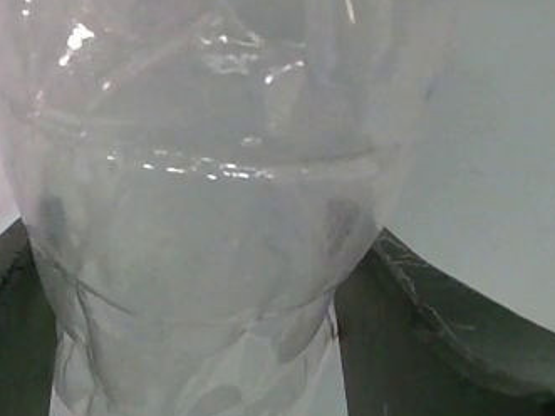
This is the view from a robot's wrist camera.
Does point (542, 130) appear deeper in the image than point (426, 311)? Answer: yes
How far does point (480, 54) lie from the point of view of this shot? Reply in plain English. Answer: The camera's distance to point (480, 54) comes out to 40.7 cm.
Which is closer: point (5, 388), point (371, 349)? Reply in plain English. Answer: Out of point (5, 388) and point (371, 349), closest to the camera is point (5, 388).
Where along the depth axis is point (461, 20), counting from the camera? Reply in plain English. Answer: Seen from the camera, point (461, 20) lies at a depth of 42.8 cm.
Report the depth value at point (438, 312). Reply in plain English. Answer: The camera is separated from point (438, 312) by 9.5 cm.
